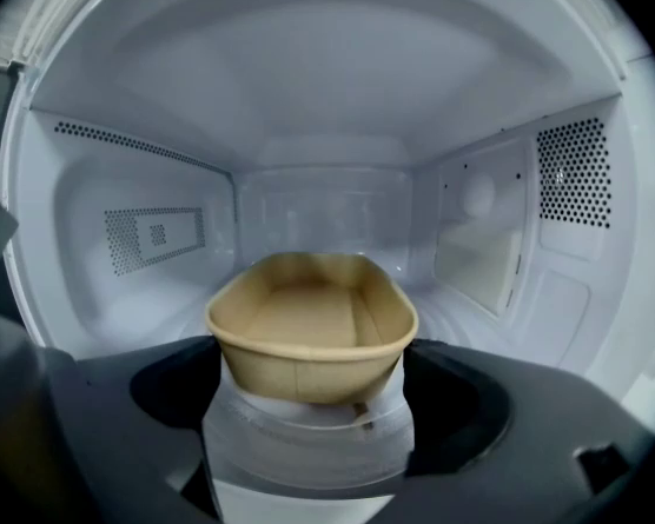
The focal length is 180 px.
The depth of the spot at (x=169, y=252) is 15.4 centimeters.
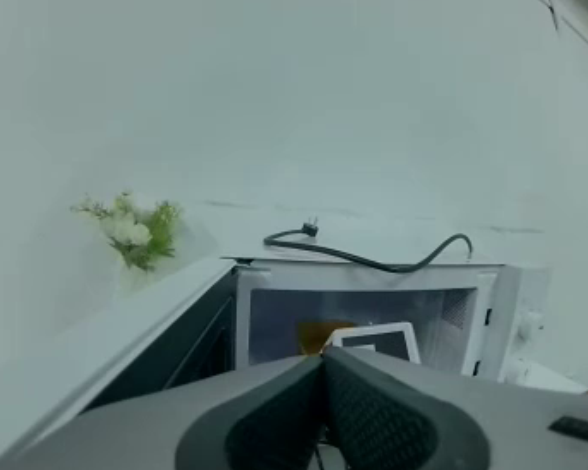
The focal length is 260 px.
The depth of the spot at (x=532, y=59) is 62.0 centimeters.
